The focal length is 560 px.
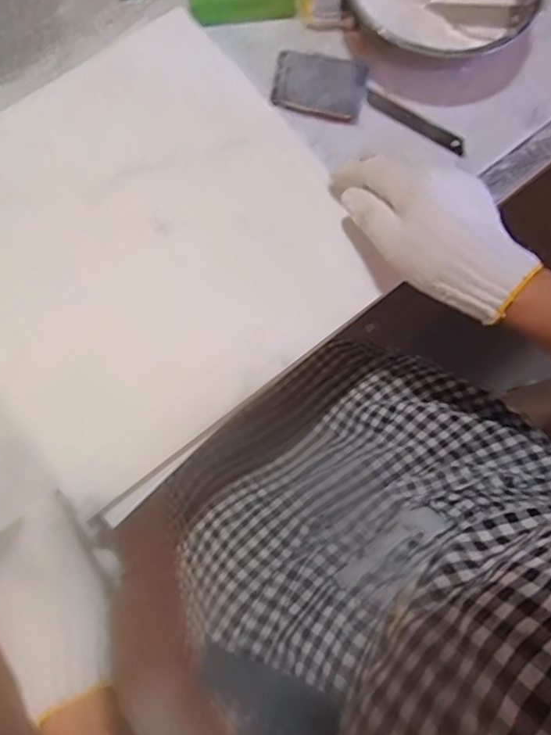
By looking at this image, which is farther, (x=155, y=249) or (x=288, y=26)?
(x=288, y=26)

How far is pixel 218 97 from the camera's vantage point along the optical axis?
45.6cm

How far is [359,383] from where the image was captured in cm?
54.4

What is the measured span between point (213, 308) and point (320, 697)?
26.1 centimetres

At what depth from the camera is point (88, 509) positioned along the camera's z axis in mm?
373

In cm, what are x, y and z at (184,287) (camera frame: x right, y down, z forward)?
(-6.9, -6.0, 41.8)

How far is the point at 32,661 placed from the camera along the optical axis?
306 mm

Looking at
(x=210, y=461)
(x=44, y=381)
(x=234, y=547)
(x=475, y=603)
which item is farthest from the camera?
(x=210, y=461)

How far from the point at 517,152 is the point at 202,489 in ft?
1.338

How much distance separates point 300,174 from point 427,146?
0.395 feet

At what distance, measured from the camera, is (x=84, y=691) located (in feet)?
0.958

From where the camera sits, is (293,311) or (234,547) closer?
(293,311)

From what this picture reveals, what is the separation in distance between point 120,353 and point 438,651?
28.2 centimetres

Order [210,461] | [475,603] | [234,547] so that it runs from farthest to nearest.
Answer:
[210,461] > [234,547] > [475,603]

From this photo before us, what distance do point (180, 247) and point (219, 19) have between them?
8.77 inches

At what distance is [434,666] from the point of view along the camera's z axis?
0.209m

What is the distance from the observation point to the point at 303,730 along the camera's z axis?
34.0cm

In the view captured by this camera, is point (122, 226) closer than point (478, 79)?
Yes

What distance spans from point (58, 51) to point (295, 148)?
233 millimetres

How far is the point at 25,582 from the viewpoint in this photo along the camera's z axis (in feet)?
1.066

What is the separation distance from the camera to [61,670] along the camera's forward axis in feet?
0.970

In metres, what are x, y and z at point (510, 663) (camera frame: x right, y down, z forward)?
(0.074, 0.094, 0.185)

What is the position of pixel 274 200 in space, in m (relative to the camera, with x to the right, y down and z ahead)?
(-0.002, -0.131, 0.441)
